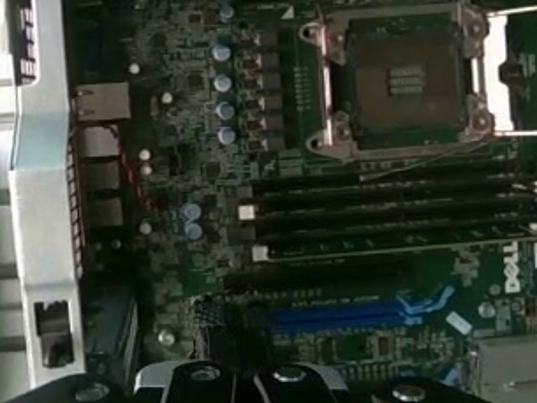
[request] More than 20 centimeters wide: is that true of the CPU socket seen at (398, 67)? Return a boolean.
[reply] False
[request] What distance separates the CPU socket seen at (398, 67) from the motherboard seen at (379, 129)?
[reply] It comes to 3.2 centimeters.
